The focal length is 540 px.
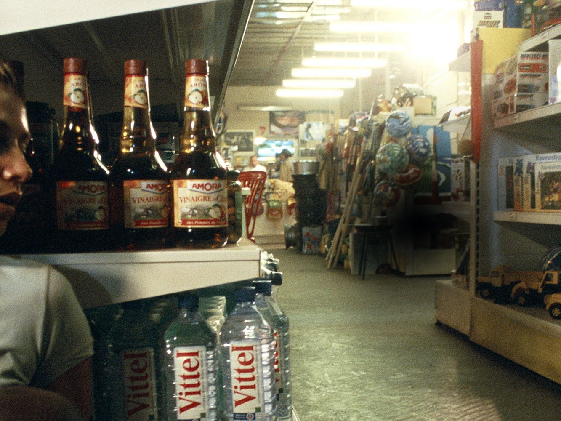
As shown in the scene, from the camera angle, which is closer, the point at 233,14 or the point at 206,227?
the point at 206,227

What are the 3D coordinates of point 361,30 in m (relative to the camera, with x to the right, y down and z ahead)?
(1.10, -2.44, 7.30)

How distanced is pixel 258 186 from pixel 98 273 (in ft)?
13.2

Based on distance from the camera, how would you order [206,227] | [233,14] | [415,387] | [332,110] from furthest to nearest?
[332,110] → [415,387] → [233,14] → [206,227]

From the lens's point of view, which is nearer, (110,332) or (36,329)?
(36,329)

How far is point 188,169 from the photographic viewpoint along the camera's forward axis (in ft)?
3.43

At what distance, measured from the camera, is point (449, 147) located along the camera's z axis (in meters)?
6.69

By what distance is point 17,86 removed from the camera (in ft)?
2.78

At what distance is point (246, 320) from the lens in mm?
1108

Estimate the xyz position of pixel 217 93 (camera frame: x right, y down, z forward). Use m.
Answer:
(-0.27, -0.50, 2.30)

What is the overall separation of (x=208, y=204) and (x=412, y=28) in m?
7.25

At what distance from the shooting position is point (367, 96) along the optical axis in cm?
1295

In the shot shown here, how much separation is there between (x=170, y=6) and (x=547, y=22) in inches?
117

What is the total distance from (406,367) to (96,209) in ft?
8.44

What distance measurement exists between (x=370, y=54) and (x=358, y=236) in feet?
19.3

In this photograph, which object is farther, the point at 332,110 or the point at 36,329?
the point at 332,110

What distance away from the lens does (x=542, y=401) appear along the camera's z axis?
2.57 meters

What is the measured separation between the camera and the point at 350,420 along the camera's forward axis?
2.44 m

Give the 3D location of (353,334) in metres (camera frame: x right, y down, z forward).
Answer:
(0.53, 0.90, 3.90)

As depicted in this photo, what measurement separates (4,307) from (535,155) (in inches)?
118

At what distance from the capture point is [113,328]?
3.53 feet

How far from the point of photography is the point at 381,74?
11776 millimetres

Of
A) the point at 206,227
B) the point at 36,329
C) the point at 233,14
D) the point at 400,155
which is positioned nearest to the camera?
the point at 36,329
